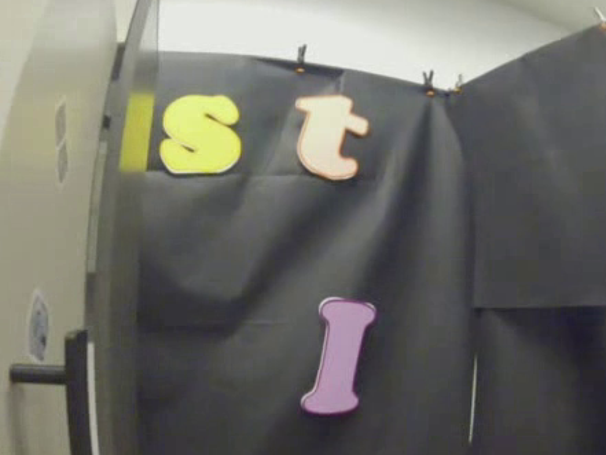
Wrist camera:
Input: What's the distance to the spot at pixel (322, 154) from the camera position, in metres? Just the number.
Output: 1.069
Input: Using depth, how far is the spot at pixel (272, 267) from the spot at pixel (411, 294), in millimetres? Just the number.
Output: 342
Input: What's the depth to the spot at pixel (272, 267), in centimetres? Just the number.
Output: 97.6
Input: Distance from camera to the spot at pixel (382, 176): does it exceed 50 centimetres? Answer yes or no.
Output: Yes
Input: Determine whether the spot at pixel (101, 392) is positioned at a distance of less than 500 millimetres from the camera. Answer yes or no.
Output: Yes
